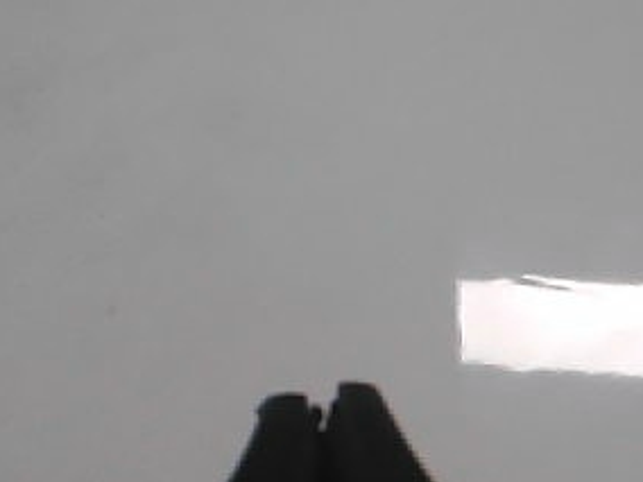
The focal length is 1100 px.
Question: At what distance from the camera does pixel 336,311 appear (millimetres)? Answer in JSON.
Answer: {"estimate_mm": 327}

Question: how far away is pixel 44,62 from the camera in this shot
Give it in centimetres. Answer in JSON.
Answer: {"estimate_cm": 40.3}

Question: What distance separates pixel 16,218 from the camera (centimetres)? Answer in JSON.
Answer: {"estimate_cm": 37.0}

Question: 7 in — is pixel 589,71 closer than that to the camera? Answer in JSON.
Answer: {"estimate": false}

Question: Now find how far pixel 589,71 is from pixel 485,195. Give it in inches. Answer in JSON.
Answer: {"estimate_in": 2.2}

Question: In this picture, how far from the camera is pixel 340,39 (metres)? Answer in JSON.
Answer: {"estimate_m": 0.378}

